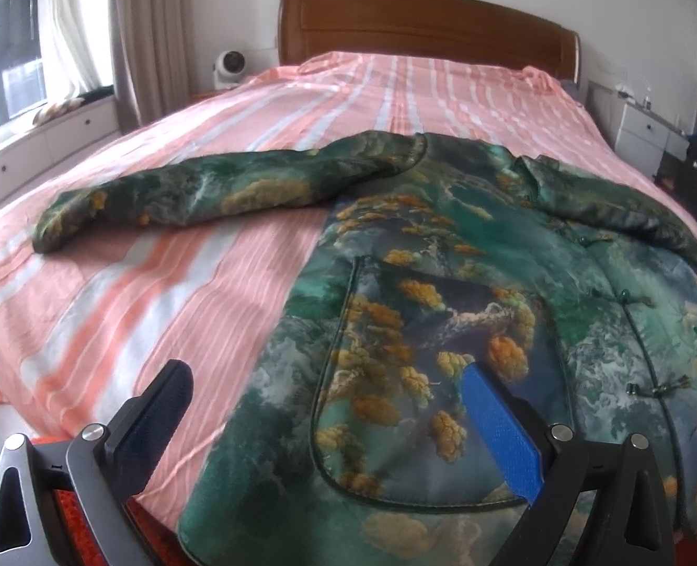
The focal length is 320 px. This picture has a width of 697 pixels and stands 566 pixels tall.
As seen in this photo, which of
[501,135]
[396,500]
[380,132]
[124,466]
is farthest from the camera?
[501,135]

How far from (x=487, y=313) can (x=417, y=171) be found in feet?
0.68

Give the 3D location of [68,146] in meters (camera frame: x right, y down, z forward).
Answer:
(-1.454, -0.708, 1.094)

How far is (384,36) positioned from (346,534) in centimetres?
202.4

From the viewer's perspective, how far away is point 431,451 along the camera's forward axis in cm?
12.5

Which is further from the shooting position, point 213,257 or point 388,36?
point 388,36

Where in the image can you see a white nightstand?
(648, 129)

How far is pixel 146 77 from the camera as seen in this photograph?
145.9 cm

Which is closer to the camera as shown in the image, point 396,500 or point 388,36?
point 396,500

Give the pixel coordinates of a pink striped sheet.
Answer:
(171,291)

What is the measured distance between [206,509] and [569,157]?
956mm

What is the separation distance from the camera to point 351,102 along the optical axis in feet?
2.79

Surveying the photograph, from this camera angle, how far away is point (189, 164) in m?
0.33

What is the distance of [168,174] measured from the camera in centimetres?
29.7

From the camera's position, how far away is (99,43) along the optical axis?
119.6 cm

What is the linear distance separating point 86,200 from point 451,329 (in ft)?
1.08

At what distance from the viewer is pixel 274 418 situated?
127mm

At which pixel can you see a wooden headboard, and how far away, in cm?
(427,30), 137.4 cm

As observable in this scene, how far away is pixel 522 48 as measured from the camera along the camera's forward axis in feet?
4.25

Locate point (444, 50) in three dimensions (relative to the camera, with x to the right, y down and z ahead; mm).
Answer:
(566, -1292, 1418)
